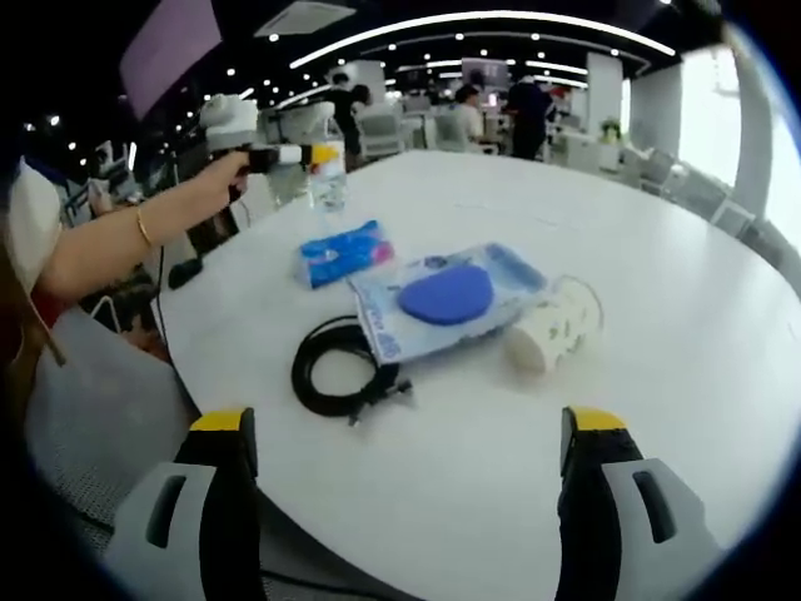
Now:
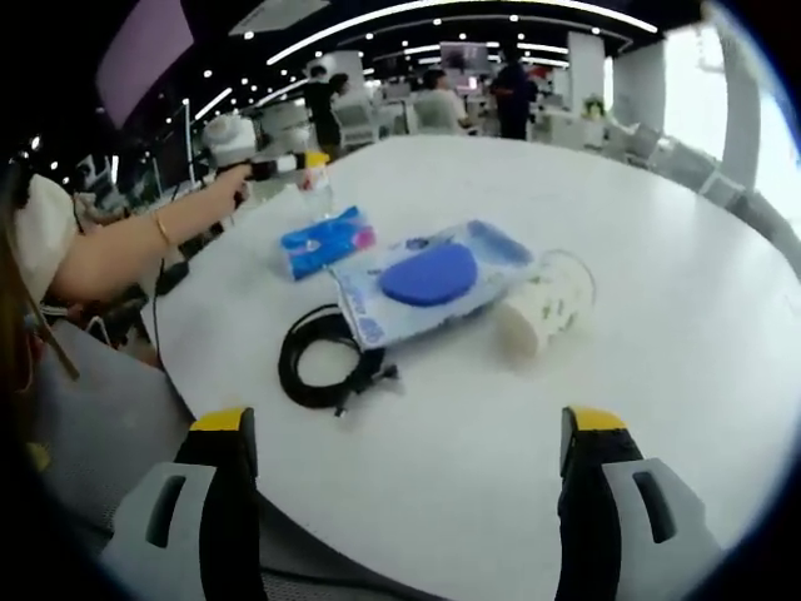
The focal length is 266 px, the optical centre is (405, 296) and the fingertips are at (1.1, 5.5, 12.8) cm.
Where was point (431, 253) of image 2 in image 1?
[449, 273]
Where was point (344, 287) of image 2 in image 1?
[364, 301]
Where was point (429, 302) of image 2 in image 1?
[446, 321]
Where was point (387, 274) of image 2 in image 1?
[406, 291]
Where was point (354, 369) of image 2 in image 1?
[369, 382]
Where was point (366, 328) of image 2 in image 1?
[383, 343]
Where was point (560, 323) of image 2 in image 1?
[567, 344]
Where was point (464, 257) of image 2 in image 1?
[482, 279]
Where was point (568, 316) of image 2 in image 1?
[575, 337]
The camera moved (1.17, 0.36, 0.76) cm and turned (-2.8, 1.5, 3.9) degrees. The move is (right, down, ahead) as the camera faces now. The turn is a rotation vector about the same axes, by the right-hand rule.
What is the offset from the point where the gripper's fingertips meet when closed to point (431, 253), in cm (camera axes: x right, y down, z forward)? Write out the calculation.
Match in image 1: (449, 273)
Lens distortion: small
With the camera's turn undone = (449, 273) rotated by (2.8, -1.5, -3.9) degrees = (440, 257)
Disparity in x = 440 - 431 = 9 px, too small to triangulate
Depth by eye: about 29.5 cm
Right of the camera = (x - centre x) * depth / focal length = (431 - 405) * 29.5 / 266 = 2.9 cm
Down from the camera = (y - centre y) * depth / focal length = (253 - 296) * 29.5 / 266 = -4.8 cm
From the fingertips = (right, down, depth) - fingertips = (2.9, -4.8, 29.5) - (1.1, 5.5, 12.8) = (1.8, -10.3, 16.7) cm
Between the fingers? no
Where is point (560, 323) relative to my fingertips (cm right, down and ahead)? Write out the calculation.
Match in image 1: (567, 344)
Lens distortion: too large to triangulate
Depth by eye: about 18.7 cm
Right of the camera: about 12.4 cm
Down from the camera: about 2.2 cm
From the fingertips = (right, down, depth) - fingertips = (12.4, 2.2, 18.7) - (1.1, 5.5, 12.8) = (11.3, -3.3, 5.9) cm
Between the fingers? no
